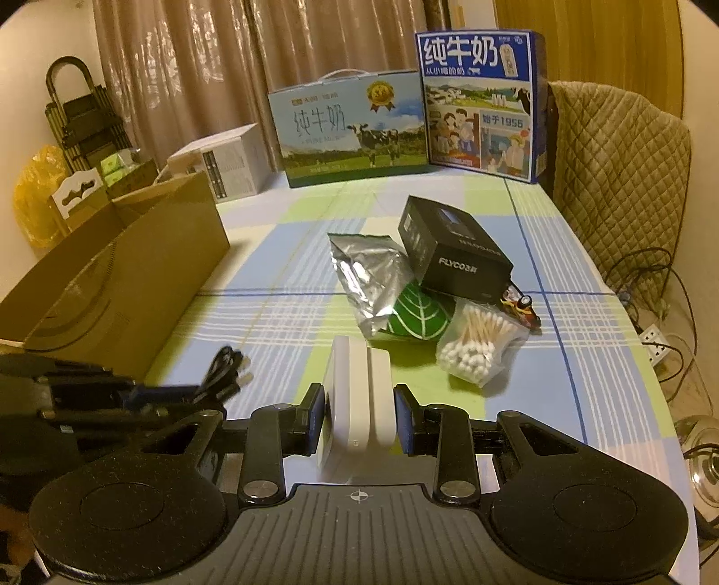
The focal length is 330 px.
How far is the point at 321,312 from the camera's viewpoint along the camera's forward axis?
0.339 metres

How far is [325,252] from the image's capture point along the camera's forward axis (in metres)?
0.427

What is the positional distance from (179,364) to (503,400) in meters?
0.305

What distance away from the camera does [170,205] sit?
34.0 centimetres

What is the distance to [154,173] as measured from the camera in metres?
1.233

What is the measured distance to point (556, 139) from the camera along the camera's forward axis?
0.517m

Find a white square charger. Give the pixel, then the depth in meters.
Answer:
[357,401], 0.123 meters

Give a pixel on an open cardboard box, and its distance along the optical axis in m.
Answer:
(117, 288), 0.265 m

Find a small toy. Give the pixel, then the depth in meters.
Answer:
(521, 306), 0.266 meters

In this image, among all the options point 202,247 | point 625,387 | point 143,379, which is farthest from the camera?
point 202,247

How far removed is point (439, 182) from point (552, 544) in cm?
59.1

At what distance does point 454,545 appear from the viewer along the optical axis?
1.68 inches

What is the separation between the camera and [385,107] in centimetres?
51.3

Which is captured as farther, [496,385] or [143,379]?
[143,379]

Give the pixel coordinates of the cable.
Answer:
(225,371)

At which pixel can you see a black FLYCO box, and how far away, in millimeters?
(454, 252), 264 millimeters

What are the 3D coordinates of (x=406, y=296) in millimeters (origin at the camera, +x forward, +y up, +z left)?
(278, 13, -40)

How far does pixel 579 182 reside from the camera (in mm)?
551

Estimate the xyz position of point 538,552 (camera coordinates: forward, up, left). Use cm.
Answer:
(3.7, -3.8, -2.8)

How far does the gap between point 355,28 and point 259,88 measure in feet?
1.697

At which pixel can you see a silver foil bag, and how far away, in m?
(373, 279), 0.317 m

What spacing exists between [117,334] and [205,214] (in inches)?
8.50

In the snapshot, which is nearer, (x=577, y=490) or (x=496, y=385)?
(x=577, y=490)
